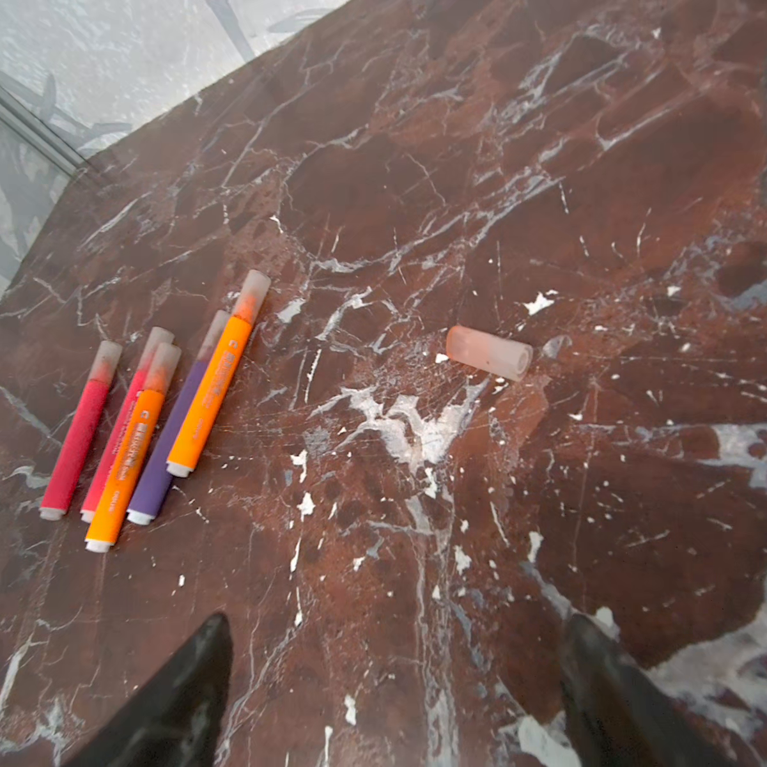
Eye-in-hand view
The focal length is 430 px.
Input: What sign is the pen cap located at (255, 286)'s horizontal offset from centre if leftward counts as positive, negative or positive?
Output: positive
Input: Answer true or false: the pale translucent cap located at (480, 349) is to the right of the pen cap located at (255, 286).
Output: true
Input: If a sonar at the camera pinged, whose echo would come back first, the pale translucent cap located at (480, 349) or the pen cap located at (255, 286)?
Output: the pale translucent cap
